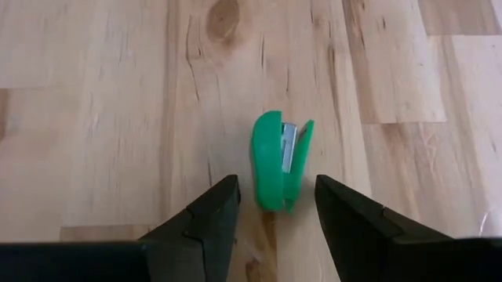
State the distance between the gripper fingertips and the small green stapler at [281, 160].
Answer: 13 mm
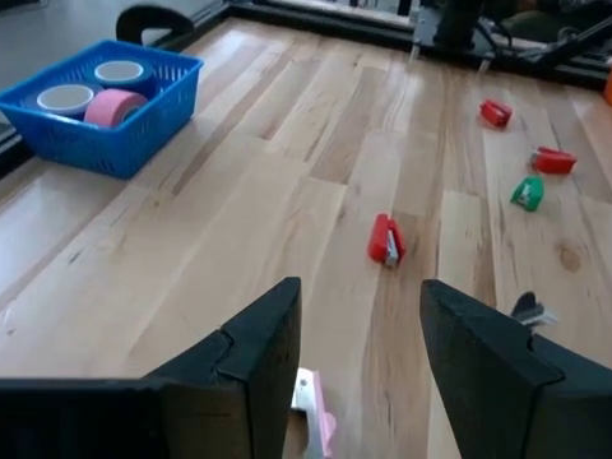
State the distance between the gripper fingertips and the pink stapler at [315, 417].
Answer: 131 mm
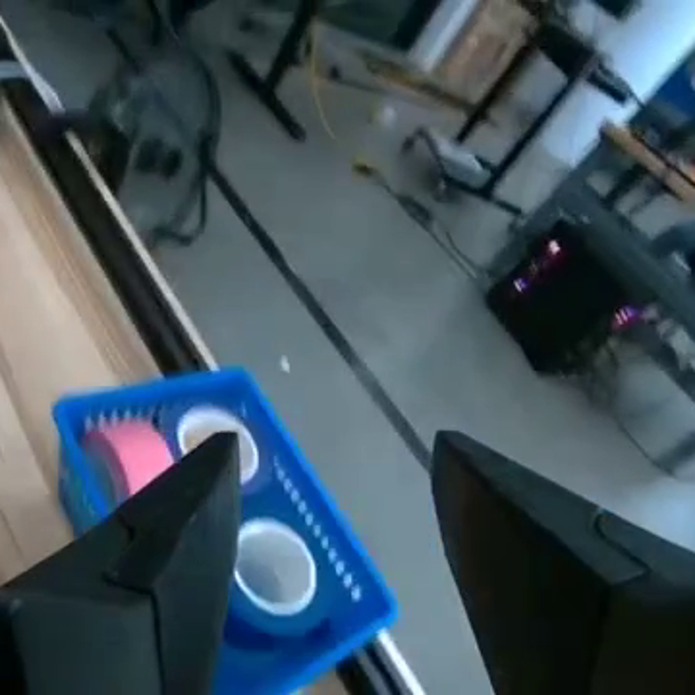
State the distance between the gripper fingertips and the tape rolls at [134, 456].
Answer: 181 mm
